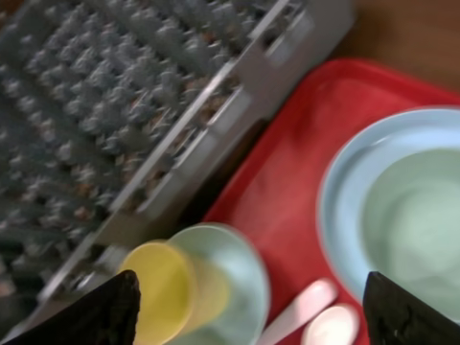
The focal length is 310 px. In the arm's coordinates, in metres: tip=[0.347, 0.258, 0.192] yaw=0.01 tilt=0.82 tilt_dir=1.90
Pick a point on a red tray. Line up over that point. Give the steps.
Red tray: pixel (353, 92)
Where the gripper would land: (323, 283)
Gap right in the image ≈ 0.042 m
Gap up in the image ≈ 0.186 m
Image right, in the arm's axes = (cos(yaw), sin(yaw)) = (cos(0.01), sin(0.01)) = (1.000, 0.010)
Image up, in the arm's axes = (-sin(yaw), cos(yaw)) = (-0.010, 1.000)
Move = gap right × image right + gap up × image up = 0.042 × (1.000, 0.010) + 0.186 × (-0.010, 1.000) = (0.040, 0.186) m
New position = tip + move = (0.347, 0.258) + (0.040, 0.186) = (0.387, 0.444) m
Length of the move = √(0.040² + 0.186²) = 0.190 m
Lined up to begin with (within 0.02 m)? 0.190 ≥ 0.02, so no
